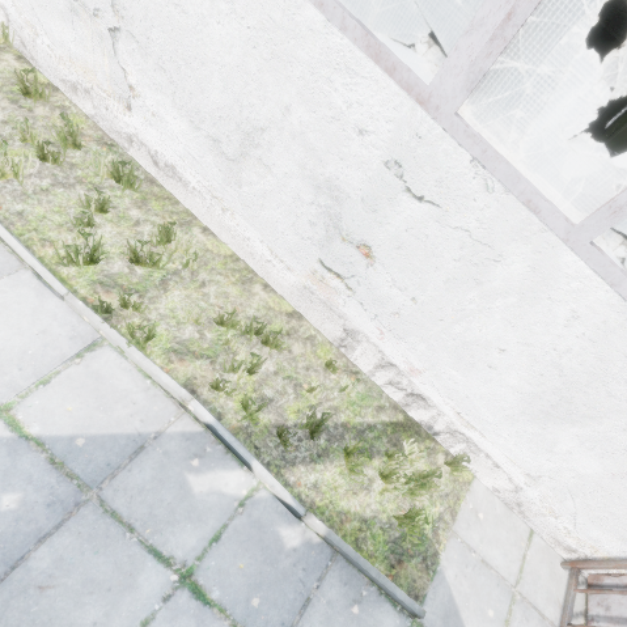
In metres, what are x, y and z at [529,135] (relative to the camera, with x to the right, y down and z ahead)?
(5.49, -4.47, 10.67)

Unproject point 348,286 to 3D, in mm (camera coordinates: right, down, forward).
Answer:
(379, -273, 4407)

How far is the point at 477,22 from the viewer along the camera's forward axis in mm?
2619

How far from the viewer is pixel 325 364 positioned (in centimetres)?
487

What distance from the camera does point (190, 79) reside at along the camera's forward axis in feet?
13.5

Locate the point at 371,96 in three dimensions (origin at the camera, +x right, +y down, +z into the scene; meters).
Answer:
(0.44, -1.60, 3.20)

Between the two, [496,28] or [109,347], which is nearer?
[496,28]

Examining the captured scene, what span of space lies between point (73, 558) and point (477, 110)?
386 inches

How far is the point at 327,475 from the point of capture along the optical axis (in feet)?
13.9

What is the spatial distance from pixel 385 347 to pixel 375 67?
2.65m

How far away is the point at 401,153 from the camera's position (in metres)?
3.30

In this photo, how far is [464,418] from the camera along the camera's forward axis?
451cm

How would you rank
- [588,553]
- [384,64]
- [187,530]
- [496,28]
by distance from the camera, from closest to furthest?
1. [496,28]
2. [384,64]
3. [187,530]
4. [588,553]

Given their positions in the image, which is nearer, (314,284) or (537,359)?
(537,359)

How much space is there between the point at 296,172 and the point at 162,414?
2571 millimetres

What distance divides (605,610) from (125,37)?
7832mm

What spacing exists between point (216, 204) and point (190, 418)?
2402 mm

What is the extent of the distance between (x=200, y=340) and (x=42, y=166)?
8.37ft

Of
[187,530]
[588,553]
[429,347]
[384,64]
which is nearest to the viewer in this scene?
[384,64]

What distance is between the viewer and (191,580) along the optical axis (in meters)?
3.34

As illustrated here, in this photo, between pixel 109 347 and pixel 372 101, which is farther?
pixel 109 347

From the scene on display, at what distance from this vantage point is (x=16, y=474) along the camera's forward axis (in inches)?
129

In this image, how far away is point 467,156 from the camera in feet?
9.92
